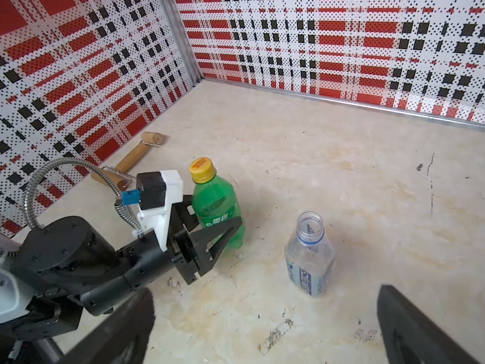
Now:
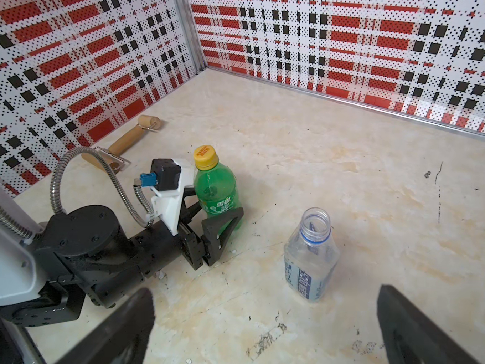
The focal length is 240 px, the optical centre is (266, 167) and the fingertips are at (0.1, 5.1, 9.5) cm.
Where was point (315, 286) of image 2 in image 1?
[315, 282]
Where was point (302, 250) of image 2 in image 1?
[301, 251]
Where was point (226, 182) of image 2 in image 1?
[224, 193]
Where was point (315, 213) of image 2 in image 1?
[309, 216]
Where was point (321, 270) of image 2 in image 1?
[319, 267]
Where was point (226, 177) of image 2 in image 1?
[223, 188]
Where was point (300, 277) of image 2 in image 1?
[301, 275]
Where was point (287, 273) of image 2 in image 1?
[289, 272]
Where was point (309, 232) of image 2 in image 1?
[304, 234]
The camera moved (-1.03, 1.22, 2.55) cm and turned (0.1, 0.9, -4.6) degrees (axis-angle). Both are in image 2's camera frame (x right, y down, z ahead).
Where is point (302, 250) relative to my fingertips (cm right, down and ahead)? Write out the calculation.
Match in image 1: (301, 251)
Lens distortion: small
Corrected for the turn = (301, 251) rotated by (-0.1, -0.9, 4.6) degrees = (290, 254)
Shift in x = 290 - 302 = -12 px
Pixels from centre = 290 - 266 = 24 px
Depth = (focal length * move right - pixels from centre * move ahead) / shift = (240 * (-1.03) - 24 * 2.55) / (-12) = (-247.2 - 61.2) / (-12) = -308.4 / (-12) = 25.7 cm
Right of the camera: about 3.9 cm
Down from the camera: about 8.3 cm
From the fingertips = (right, down, depth) - fingertips = (3.9, 8.3, 25.7) - (0.1, 5.1, 9.5) = (3.8, 3.2, 16.2) cm
Between the fingers? no
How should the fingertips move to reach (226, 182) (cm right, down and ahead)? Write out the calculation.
Match in image 1: (224, 193)
Lens distortion: small
Corrected for the turn = (224, 193) rotated by (-0.1, -0.9, 4.6) degrees = (218, 190)
Shift in x = 218 - 226 = -8 px, too small to triangulate
Estimated depth: about 35.2 cm
Right of the camera = (x - centre x) * depth / focal length = (226 - 266) * 35.2 / 240 = -5.9 cm
Down from the camera = (y - centre y) * depth / focal length = (182 - 167) * 35.2 / 240 = 2.2 cm
From the fingertips = (right, down, depth) - fingertips = (-5.9, 2.2, 35.2) - (0.1, 5.1, 9.5) = (-6.0, -2.9, 25.7) cm
Between the fingers? no
